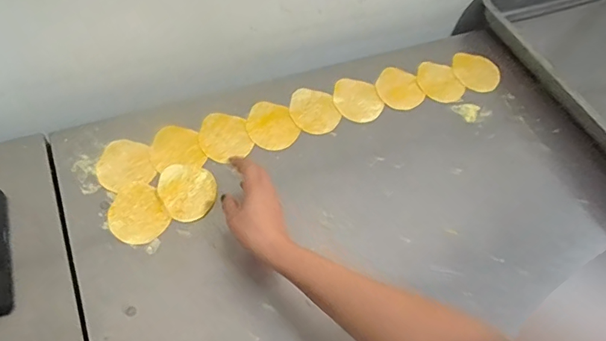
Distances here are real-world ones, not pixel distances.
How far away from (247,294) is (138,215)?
0.173 meters

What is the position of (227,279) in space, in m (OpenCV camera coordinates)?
(-0.093, 0.132, 0.555)

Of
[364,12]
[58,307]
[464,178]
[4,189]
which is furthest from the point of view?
[364,12]

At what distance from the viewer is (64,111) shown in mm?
635

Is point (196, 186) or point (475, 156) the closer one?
point (196, 186)

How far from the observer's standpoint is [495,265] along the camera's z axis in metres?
0.601

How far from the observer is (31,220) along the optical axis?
55.7 centimetres

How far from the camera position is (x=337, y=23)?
0.756 m

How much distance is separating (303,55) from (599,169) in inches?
18.45

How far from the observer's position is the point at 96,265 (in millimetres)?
535

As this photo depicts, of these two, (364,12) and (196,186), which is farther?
(364,12)

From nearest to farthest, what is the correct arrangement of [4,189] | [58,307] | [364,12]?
[58,307], [4,189], [364,12]

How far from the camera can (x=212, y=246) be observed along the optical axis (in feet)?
1.881

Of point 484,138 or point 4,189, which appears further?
point 484,138

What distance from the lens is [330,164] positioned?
2.165ft

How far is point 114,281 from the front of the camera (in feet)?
1.732

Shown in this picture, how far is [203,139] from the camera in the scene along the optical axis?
2.151 ft

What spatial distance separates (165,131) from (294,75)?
238 millimetres

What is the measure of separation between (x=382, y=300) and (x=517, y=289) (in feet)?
0.918

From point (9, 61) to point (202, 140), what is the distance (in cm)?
26.3

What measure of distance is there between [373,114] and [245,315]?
0.354 meters

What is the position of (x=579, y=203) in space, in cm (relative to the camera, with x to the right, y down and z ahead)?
(38.1, 4.6, 66.4)

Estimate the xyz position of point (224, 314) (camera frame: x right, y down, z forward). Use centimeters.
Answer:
(-9.1, 16.7, 52.9)
